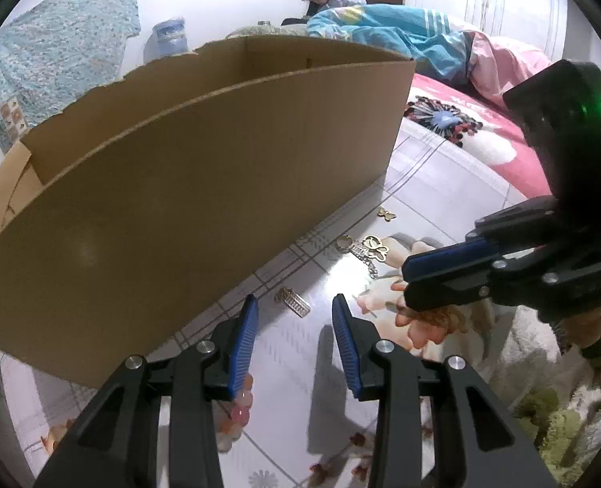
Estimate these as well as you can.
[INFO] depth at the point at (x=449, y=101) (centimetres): 30.8
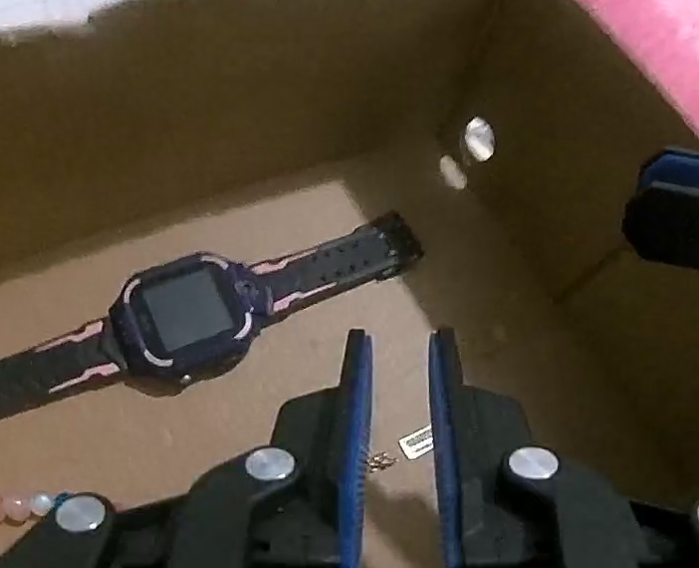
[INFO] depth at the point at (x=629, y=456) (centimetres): 23.5
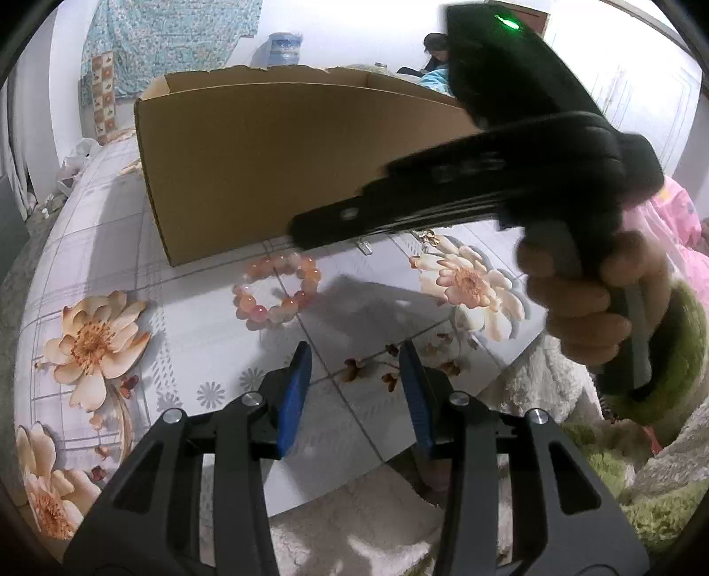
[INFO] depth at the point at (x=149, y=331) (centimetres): 12.2
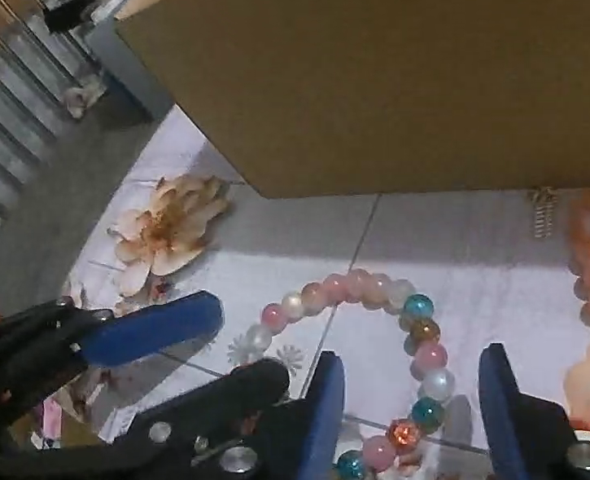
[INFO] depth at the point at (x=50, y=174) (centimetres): 207.0
